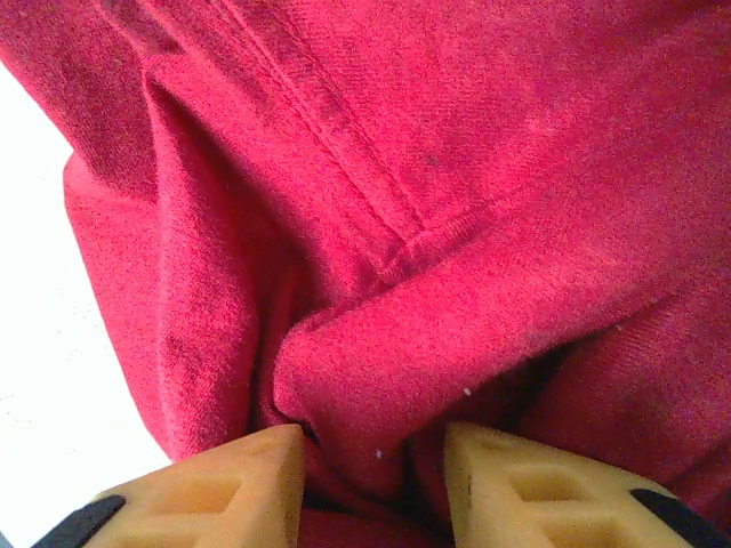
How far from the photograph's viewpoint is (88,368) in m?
0.213

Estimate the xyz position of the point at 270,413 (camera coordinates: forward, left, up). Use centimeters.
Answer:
(10.1, 2.3, -3.2)

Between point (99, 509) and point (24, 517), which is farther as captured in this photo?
point (24, 517)

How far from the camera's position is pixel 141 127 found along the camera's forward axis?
11.1cm

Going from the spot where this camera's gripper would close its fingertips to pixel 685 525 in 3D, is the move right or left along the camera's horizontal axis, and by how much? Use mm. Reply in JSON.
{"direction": "right", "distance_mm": 39}

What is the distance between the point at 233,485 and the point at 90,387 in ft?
0.594

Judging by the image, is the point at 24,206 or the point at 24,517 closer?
the point at 24,517

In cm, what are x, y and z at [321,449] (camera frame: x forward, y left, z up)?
(9.3, 1.0, -3.7)

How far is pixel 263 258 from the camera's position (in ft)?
0.349

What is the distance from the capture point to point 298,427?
88 millimetres

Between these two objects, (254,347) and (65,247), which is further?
(65,247)

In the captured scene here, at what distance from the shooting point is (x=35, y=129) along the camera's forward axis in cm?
24.1

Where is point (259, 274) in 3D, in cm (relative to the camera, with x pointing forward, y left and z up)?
(10.7, 2.6, 0.0)

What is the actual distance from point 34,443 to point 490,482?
0.242 m

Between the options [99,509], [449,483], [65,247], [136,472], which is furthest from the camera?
[65,247]

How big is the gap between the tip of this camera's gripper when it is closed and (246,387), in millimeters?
32

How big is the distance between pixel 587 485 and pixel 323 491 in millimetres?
52

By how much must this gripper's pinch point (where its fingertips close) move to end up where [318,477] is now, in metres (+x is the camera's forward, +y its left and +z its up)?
(-0.001, 0.012, -0.007)

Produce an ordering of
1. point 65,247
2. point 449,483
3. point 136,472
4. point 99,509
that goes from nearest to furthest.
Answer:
point 99,509 < point 449,483 < point 136,472 < point 65,247

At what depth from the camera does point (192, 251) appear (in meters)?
0.099

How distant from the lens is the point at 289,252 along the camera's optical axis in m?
0.106

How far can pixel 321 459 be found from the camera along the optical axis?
3.66 inches

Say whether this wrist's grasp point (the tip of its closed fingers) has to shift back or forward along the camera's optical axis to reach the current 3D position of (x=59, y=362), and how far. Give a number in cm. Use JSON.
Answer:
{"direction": "forward", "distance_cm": 12.5}

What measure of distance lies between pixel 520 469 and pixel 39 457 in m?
0.242

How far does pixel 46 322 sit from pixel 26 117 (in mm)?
117

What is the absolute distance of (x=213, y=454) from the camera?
0.249ft

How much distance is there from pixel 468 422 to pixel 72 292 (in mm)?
215
